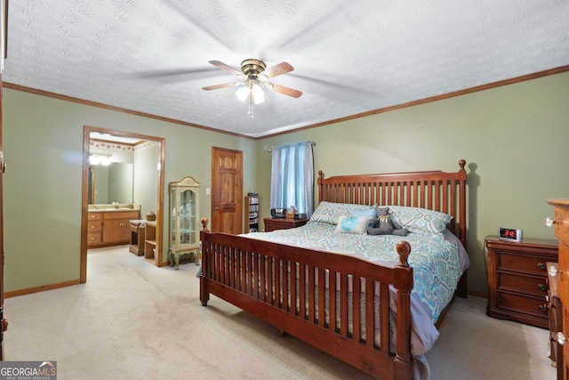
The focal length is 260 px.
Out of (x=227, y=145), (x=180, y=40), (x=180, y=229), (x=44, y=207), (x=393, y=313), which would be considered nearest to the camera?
(x=393, y=313)

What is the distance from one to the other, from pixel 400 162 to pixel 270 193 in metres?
2.48

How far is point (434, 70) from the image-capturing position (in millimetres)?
2564

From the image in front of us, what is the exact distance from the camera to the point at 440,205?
3105mm

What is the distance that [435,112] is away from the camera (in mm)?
3256

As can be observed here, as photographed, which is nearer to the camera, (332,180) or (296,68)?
(296,68)

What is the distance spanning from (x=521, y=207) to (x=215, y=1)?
3433 millimetres

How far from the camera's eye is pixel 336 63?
242 cm

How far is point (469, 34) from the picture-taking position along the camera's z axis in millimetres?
1979

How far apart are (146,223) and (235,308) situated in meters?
2.93

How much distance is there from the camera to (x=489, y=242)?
2.43 metres

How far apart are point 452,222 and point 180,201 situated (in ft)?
12.8

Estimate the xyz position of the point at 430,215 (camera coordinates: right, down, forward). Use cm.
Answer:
(162, 29, 284)

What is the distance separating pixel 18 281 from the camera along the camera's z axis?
296 centimetres

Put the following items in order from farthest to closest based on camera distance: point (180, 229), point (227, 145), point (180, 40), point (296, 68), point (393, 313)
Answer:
point (227, 145) → point (180, 229) → point (296, 68) → point (180, 40) → point (393, 313)

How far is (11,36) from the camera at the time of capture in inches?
78.5

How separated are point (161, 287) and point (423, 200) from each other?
3.46 metres

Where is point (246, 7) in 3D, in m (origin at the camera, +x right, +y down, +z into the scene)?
(-0.25, -1.22, 1.71)

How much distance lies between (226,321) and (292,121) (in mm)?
3161

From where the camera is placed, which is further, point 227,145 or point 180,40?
point 227,145

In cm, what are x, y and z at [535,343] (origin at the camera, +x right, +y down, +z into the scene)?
(197, 120, 201)

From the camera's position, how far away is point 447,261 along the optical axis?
7.26ft

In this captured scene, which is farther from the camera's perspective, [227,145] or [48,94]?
[227,145]
